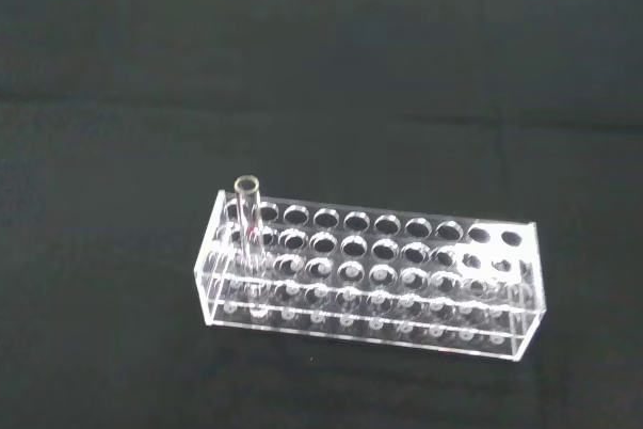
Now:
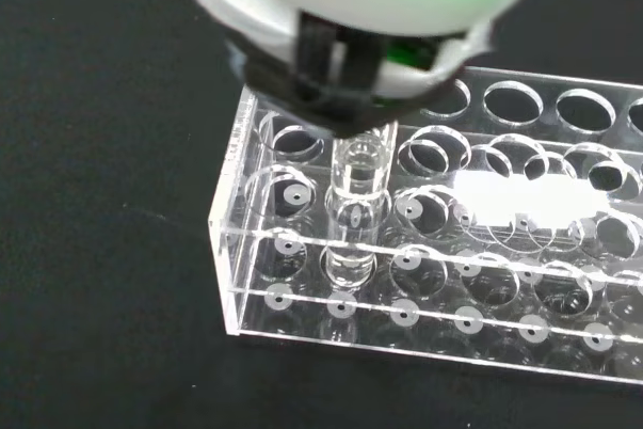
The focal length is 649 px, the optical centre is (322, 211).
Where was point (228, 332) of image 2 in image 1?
[206, 323]
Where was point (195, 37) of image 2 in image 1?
[197, 174]
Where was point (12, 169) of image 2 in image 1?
[106, 248]
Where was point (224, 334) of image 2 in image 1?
[204, 324]
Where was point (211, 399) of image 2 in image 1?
[199, 351]
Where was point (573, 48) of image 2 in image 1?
[400, 174]
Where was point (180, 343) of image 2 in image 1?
[186, 327]
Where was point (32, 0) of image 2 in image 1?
[111, 156]
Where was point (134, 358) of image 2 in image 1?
[165, 334]
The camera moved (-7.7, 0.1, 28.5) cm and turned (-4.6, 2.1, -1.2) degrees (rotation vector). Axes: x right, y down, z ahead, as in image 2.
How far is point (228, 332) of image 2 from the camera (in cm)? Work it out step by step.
In image 1: (206, 323)
Lens distortion: small
Without the rotation = (206, 323) rotated by (4.6, -2.1, 1.2) degrees = (181, 268)
Disparity in y = 268 - 332 = -64 px
Pixels from centre = 268 - 211 = 57 px
Depth = (focal length × move down - pixels from centre × move ahead) / disparity = (649 × 0.1 - 57 × 28.5) / (-64) = (64.9 - 1624.5) / (-64) = -1559.6 / (-64) = 24.4 cm
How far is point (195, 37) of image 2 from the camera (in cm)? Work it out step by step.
In image 1: (197, 174)
Lens distortion: small
Without the rotation = (197, 174) rotated by (4.6, -2.1, 1.2) degrees = (172, 118)
Disparity in y = 118 - 37 = 81 px
Pixels from centre = 118 - 211 = -93 px
Depth = (focal length × move down - pixels from centre × move ahead) / disparity = (649 × 0.1 - (-93) × 28.5) / 81 = (64.9 - (-2650.5)) / 81 = 2715.4 / 81 = 33.5 cm
